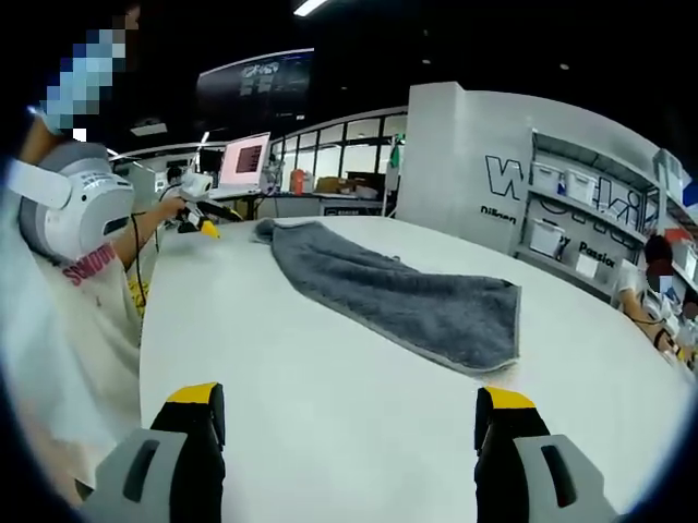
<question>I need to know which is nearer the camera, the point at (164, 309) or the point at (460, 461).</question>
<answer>Looks like the point at (460, 461).</answer>
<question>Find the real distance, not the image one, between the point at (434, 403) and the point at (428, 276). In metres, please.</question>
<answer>Looks like 0.233 m.</answer>
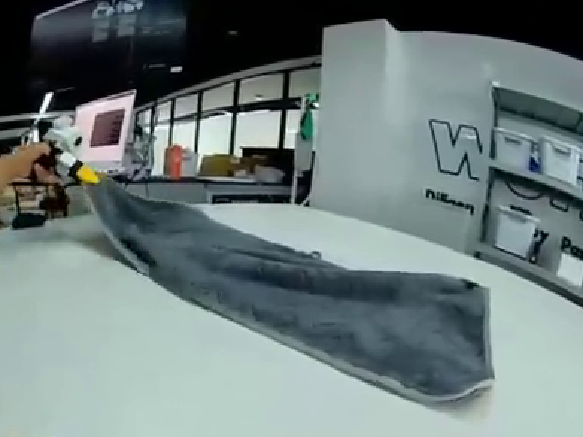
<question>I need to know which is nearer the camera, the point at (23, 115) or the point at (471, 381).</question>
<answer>Looks like the point at (471, 381).</answer>
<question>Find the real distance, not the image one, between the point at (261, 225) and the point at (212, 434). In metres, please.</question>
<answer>Looks like 0.666 m.</answer>
